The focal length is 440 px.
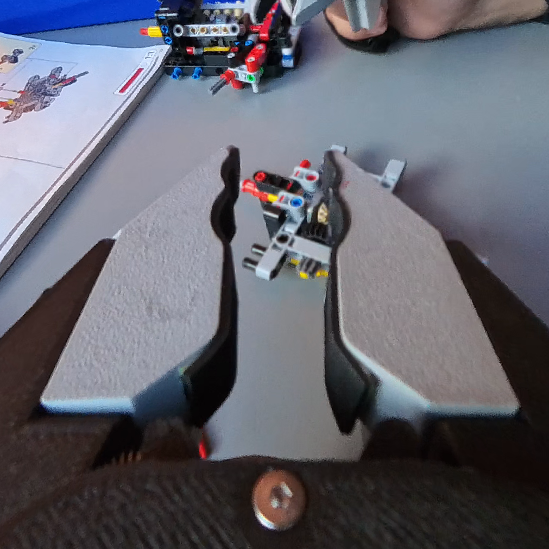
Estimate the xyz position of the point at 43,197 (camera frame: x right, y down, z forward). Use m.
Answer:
(-0.128, -0.046, 0.243)

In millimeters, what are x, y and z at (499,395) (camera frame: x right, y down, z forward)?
(33, 17, 68)

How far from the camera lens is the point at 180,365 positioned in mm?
73

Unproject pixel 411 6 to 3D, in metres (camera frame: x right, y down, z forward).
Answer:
(0.093, -0.183, 0.264)

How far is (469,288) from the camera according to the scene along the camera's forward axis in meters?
0.084

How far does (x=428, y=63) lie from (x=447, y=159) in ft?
0.320

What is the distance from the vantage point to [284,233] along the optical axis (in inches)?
7.80

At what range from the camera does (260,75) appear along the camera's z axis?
0.271m

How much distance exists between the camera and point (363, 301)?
0.267 ft

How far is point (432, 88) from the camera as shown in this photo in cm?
27.0

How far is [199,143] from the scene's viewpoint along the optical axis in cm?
26.2

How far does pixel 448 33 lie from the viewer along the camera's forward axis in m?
0.302

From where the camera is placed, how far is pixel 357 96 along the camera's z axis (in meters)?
0.272

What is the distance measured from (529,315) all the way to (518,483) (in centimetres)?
3.0
